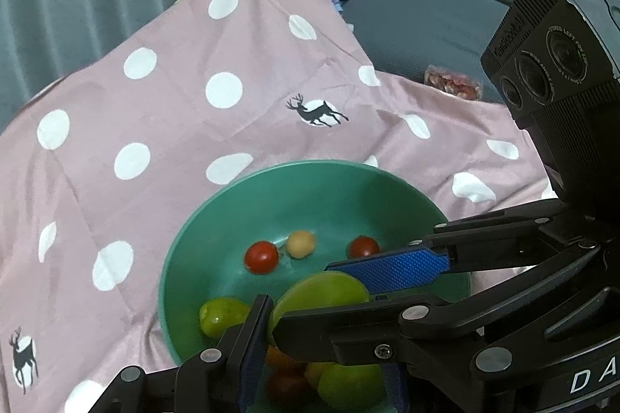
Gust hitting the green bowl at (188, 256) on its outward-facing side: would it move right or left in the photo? right
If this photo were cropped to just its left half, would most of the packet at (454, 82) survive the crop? no
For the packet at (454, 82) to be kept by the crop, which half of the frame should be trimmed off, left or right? left
